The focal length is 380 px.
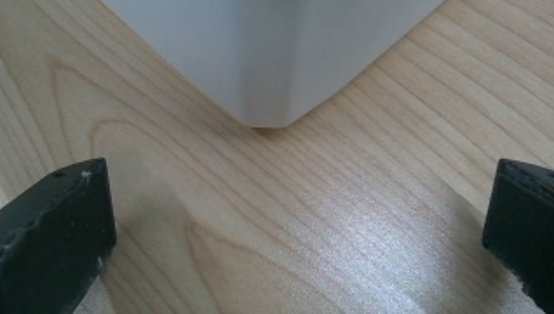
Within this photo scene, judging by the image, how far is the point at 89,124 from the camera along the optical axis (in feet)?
0.363

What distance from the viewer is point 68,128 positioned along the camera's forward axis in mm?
110

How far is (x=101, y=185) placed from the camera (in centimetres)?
7.8

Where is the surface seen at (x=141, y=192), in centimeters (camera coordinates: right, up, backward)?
(-3.7, -1.0, -10.3)

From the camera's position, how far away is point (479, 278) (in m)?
0.096

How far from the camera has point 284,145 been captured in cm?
11.0

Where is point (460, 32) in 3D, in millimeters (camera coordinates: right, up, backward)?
(62, 42, -130)

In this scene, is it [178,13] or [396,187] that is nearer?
[178,13]

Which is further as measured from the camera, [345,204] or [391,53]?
[391,53]

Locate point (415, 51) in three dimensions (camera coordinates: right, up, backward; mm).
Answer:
(46, 35, -126)

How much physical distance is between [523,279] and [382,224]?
3.3cm

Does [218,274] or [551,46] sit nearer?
[218,274]

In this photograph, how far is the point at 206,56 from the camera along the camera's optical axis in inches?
3.18

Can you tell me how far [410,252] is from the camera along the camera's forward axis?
9.8 cm

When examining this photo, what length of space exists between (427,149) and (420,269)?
0.113 feet

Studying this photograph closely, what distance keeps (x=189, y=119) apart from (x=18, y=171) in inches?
1.97

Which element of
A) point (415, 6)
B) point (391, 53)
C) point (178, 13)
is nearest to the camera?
point (178, 13)

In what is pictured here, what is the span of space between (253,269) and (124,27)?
92 mm

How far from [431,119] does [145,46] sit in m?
0.094

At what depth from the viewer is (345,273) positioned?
95 mm

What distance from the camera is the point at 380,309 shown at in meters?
0.092

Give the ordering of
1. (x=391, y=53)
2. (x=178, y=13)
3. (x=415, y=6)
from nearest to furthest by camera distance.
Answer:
1. (x=178, y=13)
2. (x=415, y=6)
3. (x=391, y=53)

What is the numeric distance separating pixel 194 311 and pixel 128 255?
2.2 cm
